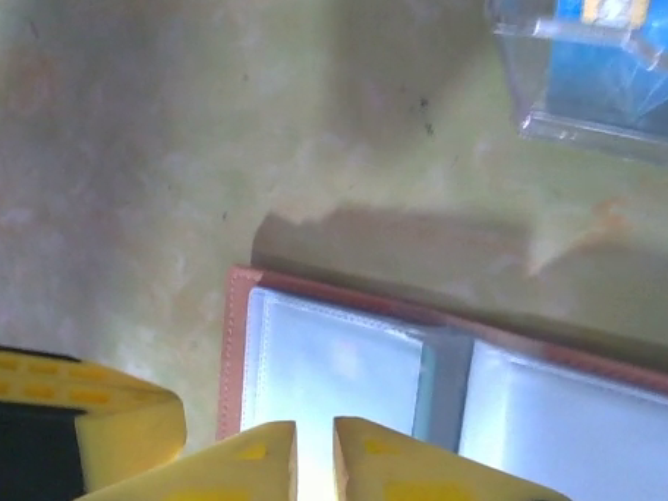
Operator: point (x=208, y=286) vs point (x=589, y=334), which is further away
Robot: point (x=208, y=286)
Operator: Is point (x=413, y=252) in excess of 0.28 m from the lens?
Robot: no
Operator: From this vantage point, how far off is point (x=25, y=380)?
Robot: roughly 0.147 m
